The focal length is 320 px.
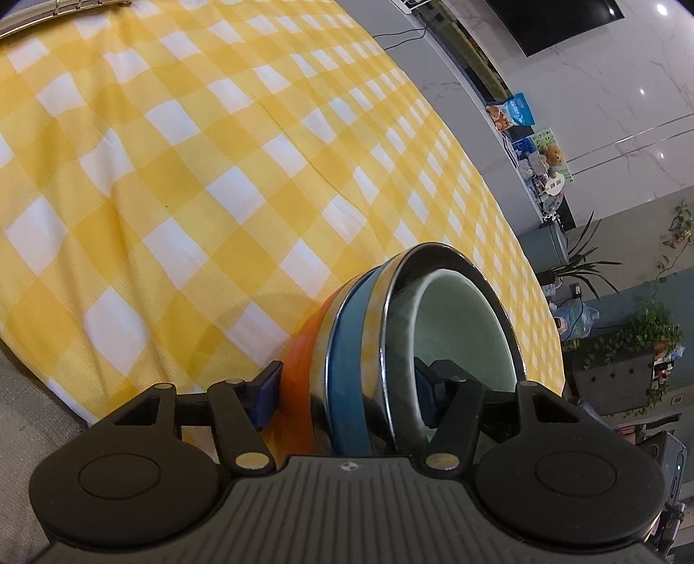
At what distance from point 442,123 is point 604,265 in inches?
80.12

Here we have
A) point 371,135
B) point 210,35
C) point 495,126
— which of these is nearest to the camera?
point 210,35

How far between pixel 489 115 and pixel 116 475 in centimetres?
191.4

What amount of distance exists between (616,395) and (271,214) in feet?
12.150

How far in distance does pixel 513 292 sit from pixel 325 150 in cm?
40.0

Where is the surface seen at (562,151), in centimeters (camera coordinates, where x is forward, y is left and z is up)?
(146.9, -125.5, 81.4)

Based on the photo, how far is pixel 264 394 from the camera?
0.364 ft

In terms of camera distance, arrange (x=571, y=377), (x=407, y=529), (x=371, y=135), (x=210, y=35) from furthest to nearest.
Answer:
(x=571, y=377), (x=371, y=135), (x=210, y=35), (x=407, y=529)

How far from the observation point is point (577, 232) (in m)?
1.771

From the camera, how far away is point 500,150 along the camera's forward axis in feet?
4.714

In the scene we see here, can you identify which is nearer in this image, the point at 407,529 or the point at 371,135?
the point at 407,529

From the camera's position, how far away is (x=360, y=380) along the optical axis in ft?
0.333

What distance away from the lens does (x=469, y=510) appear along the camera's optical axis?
0.045 m

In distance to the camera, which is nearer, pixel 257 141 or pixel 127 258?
pixel 127 258

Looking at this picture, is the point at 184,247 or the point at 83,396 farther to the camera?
the point at 184,247

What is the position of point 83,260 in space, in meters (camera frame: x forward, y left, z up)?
(0.104, 0.114, 0.013)

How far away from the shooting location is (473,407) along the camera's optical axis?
82mm

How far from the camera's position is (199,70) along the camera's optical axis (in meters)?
0.167

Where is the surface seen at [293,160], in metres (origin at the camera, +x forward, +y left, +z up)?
(0.209, 0.038, 0.090)

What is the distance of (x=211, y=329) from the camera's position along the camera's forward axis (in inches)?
5.63

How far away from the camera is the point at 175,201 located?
143 millimetres

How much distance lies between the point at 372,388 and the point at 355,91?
1.043ft

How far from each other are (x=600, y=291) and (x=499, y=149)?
1518 millimetres
